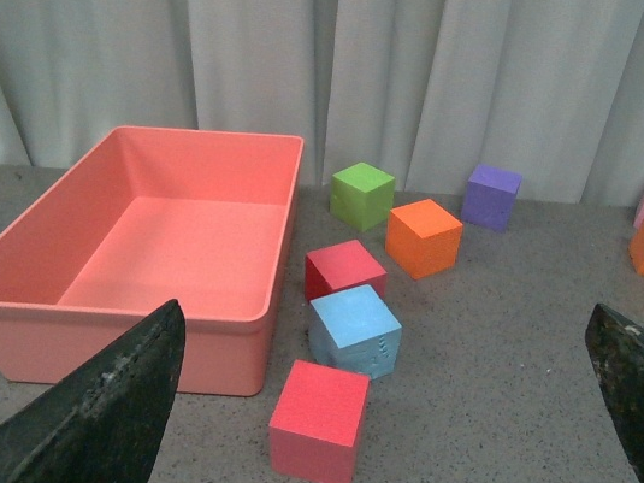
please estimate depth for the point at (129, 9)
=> Roughly 597 mm from the viewpoint.
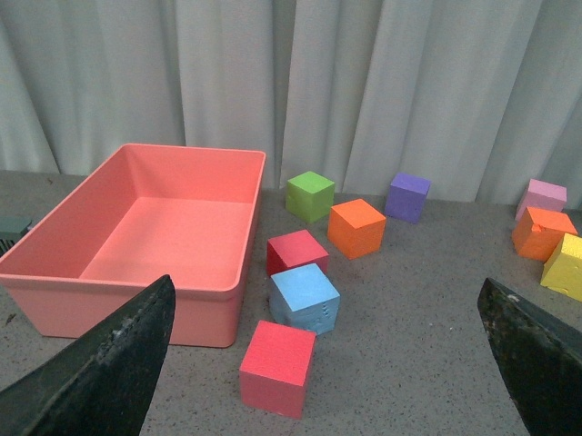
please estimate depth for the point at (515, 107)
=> Roughly 635 mm from the viewpoint.
